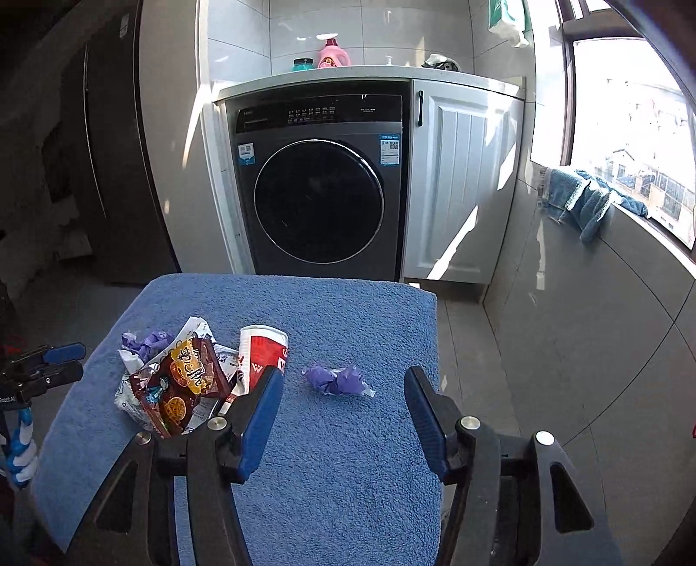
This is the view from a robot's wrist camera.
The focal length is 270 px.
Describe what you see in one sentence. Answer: A gripper is held over a blue cloth-covered surface with a brown snack wrapper, a red and white paper cup and crumpled purple scraps on it, in a tiled room with a dark washing machine, a white cabinet and a bright window.
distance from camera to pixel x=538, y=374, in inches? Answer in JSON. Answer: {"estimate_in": 24}
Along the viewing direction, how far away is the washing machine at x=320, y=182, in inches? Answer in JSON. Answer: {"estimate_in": 33}
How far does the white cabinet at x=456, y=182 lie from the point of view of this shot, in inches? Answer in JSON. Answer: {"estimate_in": 32}
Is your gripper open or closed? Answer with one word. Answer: Open
